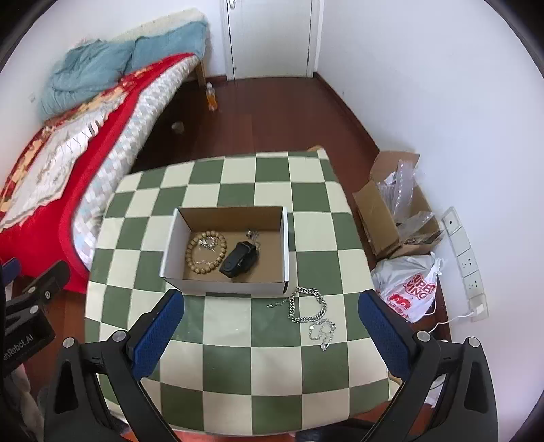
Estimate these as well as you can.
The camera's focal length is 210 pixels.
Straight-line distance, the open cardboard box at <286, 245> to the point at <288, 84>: two hundred two centimetres.
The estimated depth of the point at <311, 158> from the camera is forty-seven centimetres.
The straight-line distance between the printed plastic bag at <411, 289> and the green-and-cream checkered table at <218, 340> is sixty-one centimetres.
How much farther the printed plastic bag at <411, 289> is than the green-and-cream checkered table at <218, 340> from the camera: twenty-eight centimetres.
